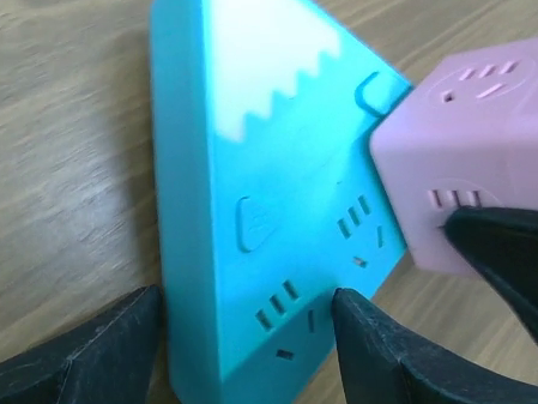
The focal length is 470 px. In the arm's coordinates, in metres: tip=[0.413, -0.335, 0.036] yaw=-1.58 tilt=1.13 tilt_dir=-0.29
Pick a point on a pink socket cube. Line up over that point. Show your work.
Pink socket cube: pixel (530, 124)
Where the gripper would land: (245, 296)
Gap right in the image: about 0.042 m
Gap up in the image: about 0.039 m
Image right, in the arm's axes = (cos(yaw), sin(yaw)) = (cos(-1.58), sin(-1.58)) = (-0.009, -1.000)
Image up, in the arm's axes = (-sin(yaw), cos(yaw)) = (1.000, -0.009)
Move = gap right * image right + gap up * image up = 0.042 * (-0.009, -1.000) + 0.039 * (1.000, -0.009) = (0.039, -0.042) m
New position = tip + move = (0.413, -0.335) + (0.039, -0.042) = (0.452, -0.377) m
Distance to move = sqrt(0.039^2 + (-0.042)^2) = 0.057 m
Lined up already (within 0.02 m)? 0.057 >= 0.02, so no
